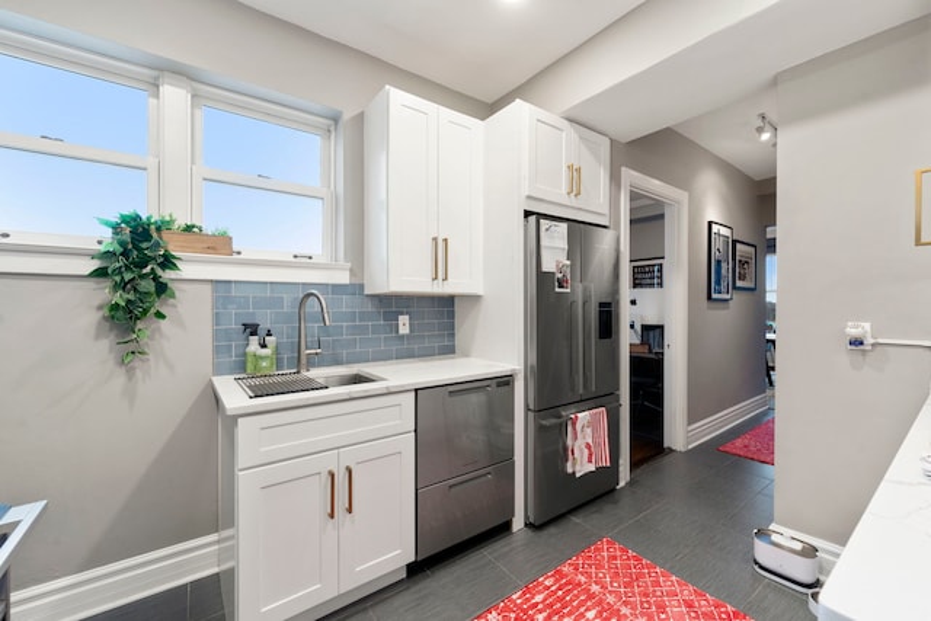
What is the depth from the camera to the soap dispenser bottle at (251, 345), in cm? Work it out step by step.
Edge pixels: (251, 323), (251, 374)
Actual size parallel to the image plane ≈ 25.5 cm
Apparent size = 374 - 323 = 51 px
Focal length ≈ 390 px
Distance from the camera = focal length · actual size / apparent size = 390 · 25.5 / 51 = 195.0 cm
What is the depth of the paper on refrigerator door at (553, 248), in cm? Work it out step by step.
Edge pixels: (553, 220), (553, 272)
Actual size parallel to the image plane ≈ 29.6 cm
Apparent size = 272 - 220 = 52 px
Distance from the camera = focal length · actual size / apparent size = 390 · 29.6 / 52 = 222.0 cm
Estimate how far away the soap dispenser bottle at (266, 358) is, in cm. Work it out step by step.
Edge pixels: (265, 337), (265, 374)
Actual size parallel to the image plane ≈ 18.4 cm
Apparent size = 374 - 337 = 37 px
Distance from the camera = focal length · actual size / apparent size = 390 · 18.4 / 37 = 193.9 cm
